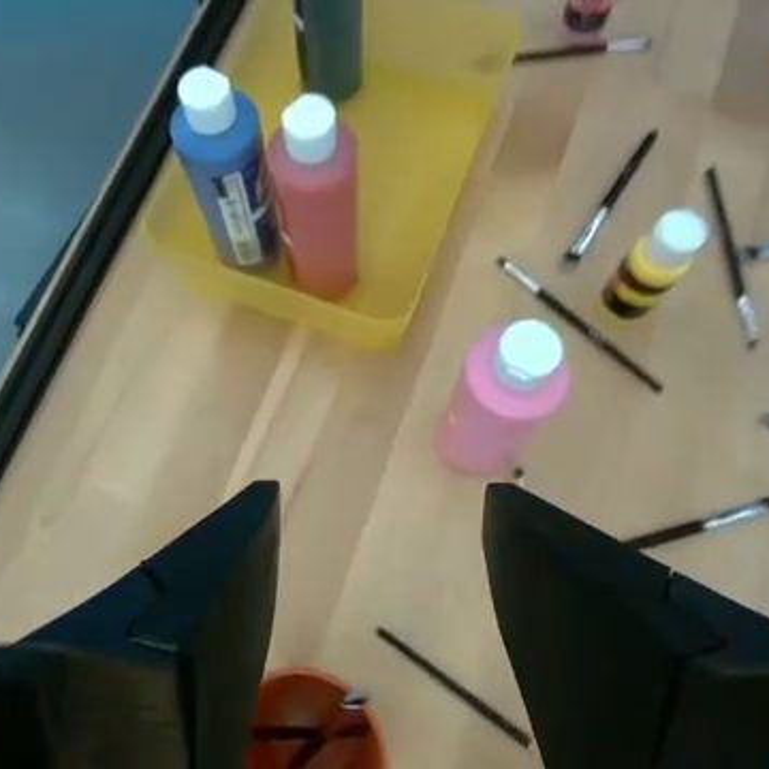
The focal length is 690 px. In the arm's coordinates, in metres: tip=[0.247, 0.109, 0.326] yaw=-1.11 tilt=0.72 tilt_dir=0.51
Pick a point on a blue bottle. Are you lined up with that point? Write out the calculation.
Blue bottle: pixel (216, 131)
Going straight down, the gripper lands at: (361, 620)
Error right in the picture ≈ -0.072 m
Error up in the picture ≈ 0.239 m
Picture right, in the arm's axes = (cos(yaw), sin(yaw)) = (cos(-1.11), sin(-1.11)) = (0.445, -0.896)
Picture up, in the arm's axes = (-sin(yaw), cos(yaw)) = (0.896, 0.445)
Move = error right · picture right + error up · picture up = -0.072 · (0.445, -0.896) + 0.239 · (0.896, 0.445) = (0.182, 0.171) m
Goal = tip + move = (0.247, 0.109) + (0.182, 0.171) = (0.429, 0.280) m
Length of the move = √(0.182² + 0.171²) = 0.250 m
Lined up (within 0.02 m)? 0.250 ≥ 0.02, so no
